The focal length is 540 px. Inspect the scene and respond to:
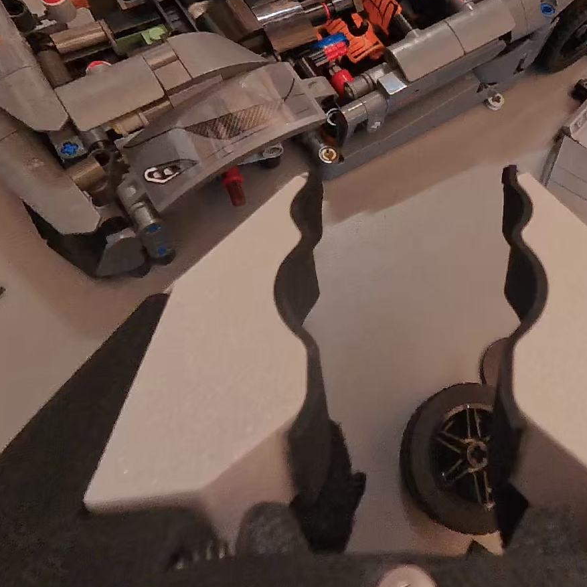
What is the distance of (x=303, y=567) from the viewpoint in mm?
56

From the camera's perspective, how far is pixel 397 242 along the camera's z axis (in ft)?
0.650

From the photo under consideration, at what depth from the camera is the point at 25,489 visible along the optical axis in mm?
73

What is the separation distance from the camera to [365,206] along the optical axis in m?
0.202

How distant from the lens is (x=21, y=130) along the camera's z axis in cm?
16.9

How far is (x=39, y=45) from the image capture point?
18.0 cm
